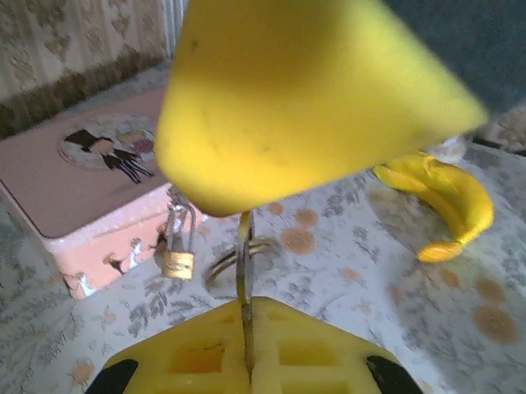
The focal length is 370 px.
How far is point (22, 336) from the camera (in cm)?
31.1
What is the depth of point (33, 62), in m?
0.55
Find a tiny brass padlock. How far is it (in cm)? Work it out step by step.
Position in the image: (178, 262)
Endpoints: (176, 278), (183, 202)
Span in pixels = √((183 − 176)² + (278 − 202)²) = 76 px
Real span ≈ 7.4 cm
Distance from the camera = focal length × real span ÷ span in pixels = 370 × 7.4 ÷ 76 = 36.0 cm
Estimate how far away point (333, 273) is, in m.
0.38
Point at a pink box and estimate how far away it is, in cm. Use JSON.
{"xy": [84, 187], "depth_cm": 33.6}
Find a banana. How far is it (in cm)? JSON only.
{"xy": [443, 185], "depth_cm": 42.3}
